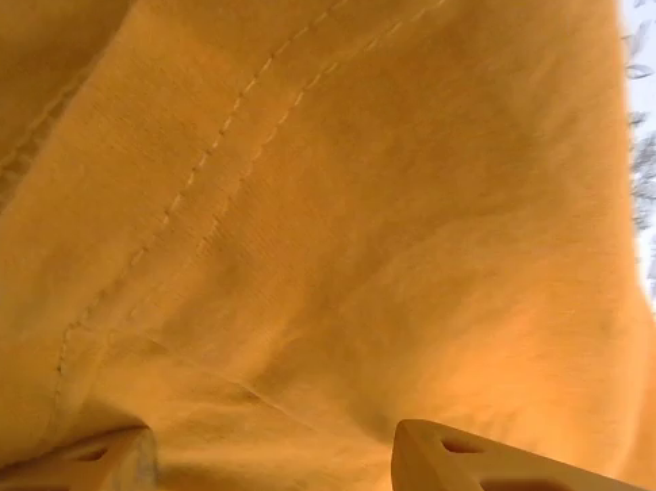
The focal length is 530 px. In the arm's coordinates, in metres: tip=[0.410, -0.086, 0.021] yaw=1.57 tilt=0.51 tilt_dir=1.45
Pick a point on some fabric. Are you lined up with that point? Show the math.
Fabric: pixel (264, 196)
Where the gripper would land: (250, 420)
Offset right in the picture ≈ 0.006 m
Offset up in the picture ≈ 0.043 m
Picture right, in the arm's axes = (cos(yaw), sin(yaw)) = (cos(1.57), sin(1.57)) = (0.001, 1.000)
Picture up, in the arm's axes = (-sin(yaw), cos(yaw)) = (-1.000, 0.001)
Move = offset right · picture right + offset up · picture up = 0.006 · (0.001, 1.000) + 0.043 · (-1.000, 0.001) = (-0.043, 0.006) m
Goal = tip + move = (0.410, -0.086) + (-0.043, 0.006) = (0.367, -0.080) m
Length of the move = √((-0.043)² + 0.006²) = 0.043 m
Lined up (within 0.02 m)? 0.043 ≥ 0.02, so no
